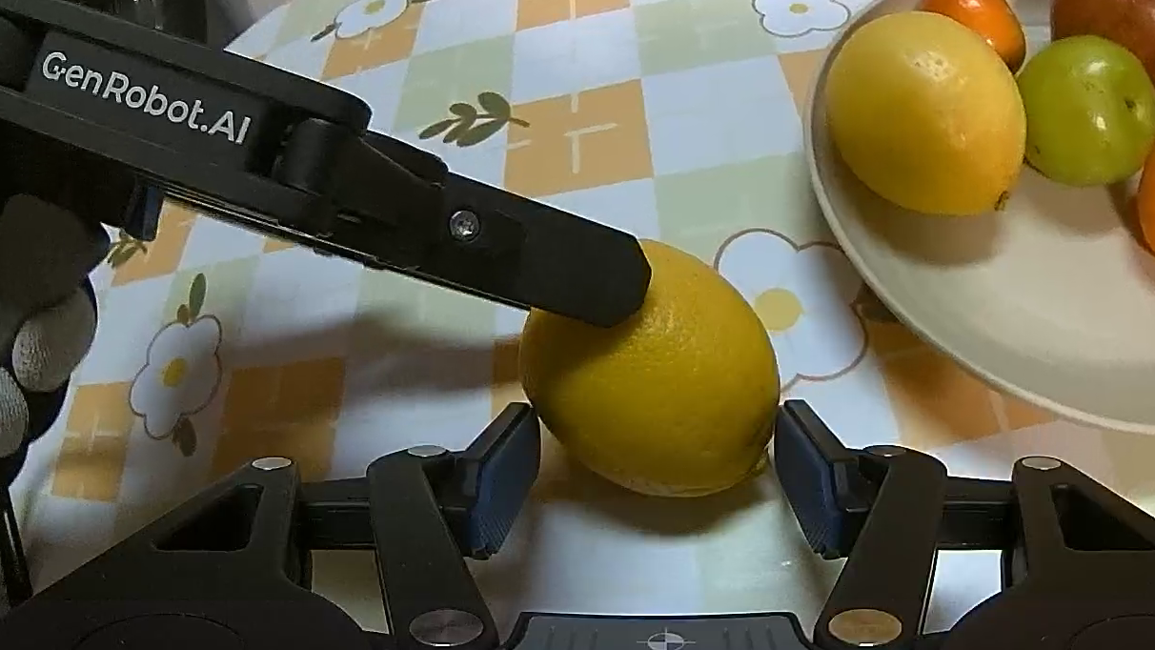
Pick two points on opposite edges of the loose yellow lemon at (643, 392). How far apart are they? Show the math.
Physical size ≈ 4.6 cm
Edge pixels: (562, 444), (759, 319)
Apparent size = √((759 − 562)² + (444 − 319)²) = 233 px
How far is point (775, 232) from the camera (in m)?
0.219
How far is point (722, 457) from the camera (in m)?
0.132
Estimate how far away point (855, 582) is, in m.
0.065
